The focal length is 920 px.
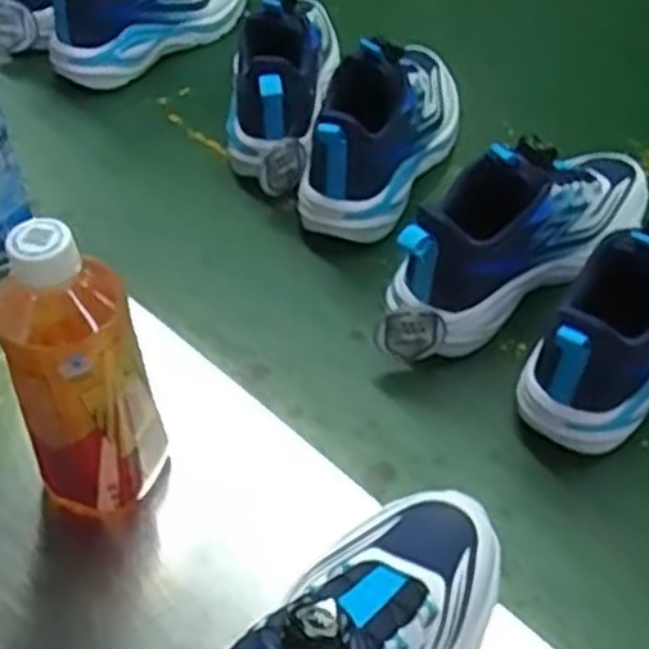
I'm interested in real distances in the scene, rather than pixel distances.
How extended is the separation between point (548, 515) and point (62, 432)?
30.2 cm

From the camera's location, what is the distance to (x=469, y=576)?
17.84 inches

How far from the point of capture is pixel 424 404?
62.6cm

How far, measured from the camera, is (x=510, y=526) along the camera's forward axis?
0.559 m

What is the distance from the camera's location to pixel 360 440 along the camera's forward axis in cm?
60.7

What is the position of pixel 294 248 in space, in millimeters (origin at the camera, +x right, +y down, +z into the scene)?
(-23, -60, 730)

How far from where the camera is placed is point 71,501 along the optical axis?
540 millimetres

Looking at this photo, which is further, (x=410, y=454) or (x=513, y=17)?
(x=513, y=17)

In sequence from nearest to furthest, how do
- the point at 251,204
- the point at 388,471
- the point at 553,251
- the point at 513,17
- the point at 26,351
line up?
the point at 26,351, the point at 388,471, the point at 553,251, the point at 251,204, the point at 513,17

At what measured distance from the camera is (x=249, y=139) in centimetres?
76.4

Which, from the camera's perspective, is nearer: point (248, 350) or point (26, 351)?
point (26, 351)

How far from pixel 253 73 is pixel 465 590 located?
449mm

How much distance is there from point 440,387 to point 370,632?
26.7cm

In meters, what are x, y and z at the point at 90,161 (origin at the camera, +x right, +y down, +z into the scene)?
(-0.206, -0.143, 0.817)

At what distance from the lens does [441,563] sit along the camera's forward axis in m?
0.451

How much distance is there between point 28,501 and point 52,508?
22mm

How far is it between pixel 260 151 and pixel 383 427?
0.262 meters

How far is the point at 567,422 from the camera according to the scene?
1.880 ft

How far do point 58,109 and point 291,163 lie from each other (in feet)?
0.926

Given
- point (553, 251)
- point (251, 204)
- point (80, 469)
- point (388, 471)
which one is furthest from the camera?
point (251, 204)

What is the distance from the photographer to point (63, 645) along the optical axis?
49.3cm

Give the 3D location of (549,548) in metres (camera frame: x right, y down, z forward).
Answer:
(0.139, 0.138, 0.561)
